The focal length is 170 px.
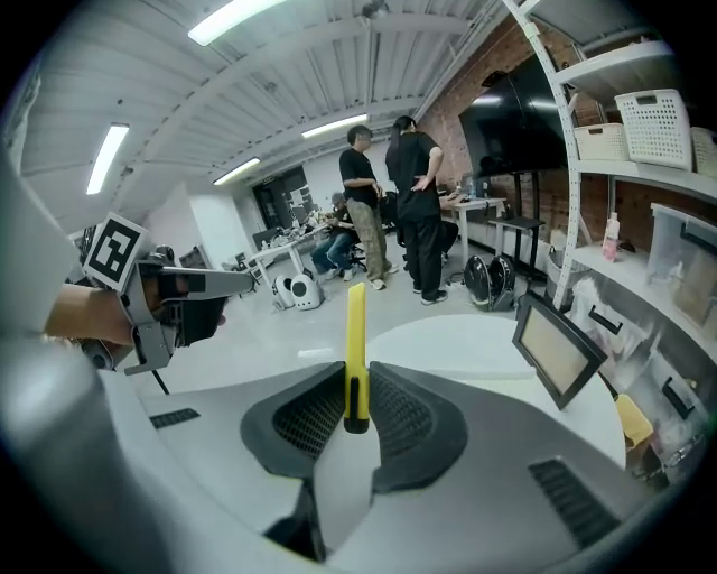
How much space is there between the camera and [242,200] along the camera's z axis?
4182 millimetres

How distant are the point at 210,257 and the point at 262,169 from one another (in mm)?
2824

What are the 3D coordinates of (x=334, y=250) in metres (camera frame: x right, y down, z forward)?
(-0.344, -0.478, 2.225)

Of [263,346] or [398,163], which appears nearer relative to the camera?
[398,163]

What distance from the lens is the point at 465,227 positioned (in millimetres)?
1603

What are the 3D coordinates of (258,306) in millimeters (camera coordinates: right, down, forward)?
(-1657, 335, 2498)

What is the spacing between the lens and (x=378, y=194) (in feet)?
5.59

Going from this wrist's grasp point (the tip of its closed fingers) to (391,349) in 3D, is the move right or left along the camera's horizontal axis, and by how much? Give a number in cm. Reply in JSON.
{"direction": "right", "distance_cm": 7.1}

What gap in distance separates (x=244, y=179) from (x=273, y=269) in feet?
9.45

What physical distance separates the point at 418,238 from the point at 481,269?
546 millimetres

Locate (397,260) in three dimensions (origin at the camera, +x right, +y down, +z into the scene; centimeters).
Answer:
(59.4, -40.6, 264.4)

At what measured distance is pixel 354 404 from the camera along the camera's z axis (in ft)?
0.30

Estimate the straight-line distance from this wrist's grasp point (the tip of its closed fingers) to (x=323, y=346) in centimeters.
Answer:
138.4

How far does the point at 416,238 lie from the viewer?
1.44 metres

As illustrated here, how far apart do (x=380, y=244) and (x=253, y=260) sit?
383.9cm

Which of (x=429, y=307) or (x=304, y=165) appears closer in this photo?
(x=429, y=307)

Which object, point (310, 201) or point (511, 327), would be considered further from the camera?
point (310, 201)

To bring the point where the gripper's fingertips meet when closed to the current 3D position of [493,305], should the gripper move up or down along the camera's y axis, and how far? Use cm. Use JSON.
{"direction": "down", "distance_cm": 10.0}

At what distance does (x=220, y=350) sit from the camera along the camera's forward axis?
1664 mm

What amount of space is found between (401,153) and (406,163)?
9.0cm

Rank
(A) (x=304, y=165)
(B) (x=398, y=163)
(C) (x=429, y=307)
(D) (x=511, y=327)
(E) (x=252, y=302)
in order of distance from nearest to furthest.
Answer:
1. (D) (x=511, y=327)
2. (B) (x=398, y=163)
3. (C) (x=429, y=307)
4. (E) (x=252, y=302)
5. (A) (x=304, y=165)

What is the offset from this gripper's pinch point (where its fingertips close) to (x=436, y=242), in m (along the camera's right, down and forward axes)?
(0.623, -0.403, 1.164)

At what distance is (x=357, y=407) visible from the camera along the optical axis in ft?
0.30

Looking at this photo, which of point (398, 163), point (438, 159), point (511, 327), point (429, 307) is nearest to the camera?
point (511, 327)

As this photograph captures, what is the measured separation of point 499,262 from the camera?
107.1 cm

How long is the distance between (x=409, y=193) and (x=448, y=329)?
46.47 inches

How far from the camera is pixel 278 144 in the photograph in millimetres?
2699
